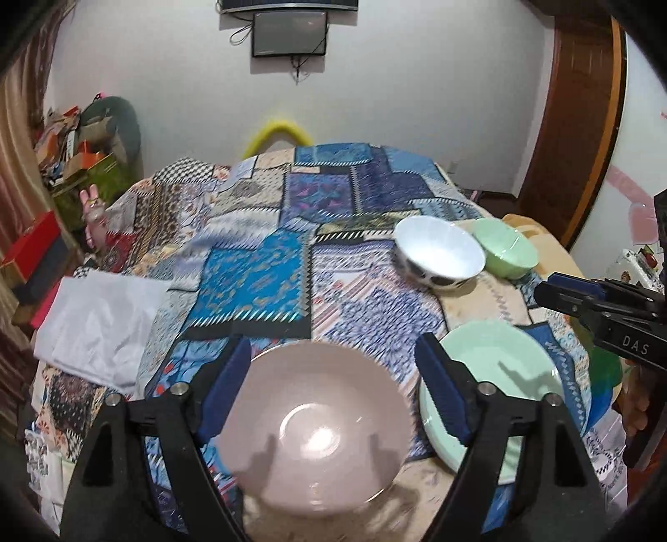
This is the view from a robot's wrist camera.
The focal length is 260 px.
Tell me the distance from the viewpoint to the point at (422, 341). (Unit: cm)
10.1 cm
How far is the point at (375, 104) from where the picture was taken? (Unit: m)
1.338 m
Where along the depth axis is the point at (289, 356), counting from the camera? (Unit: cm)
22.5 cm
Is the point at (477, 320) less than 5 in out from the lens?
no
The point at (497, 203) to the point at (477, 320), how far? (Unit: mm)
2266 mm
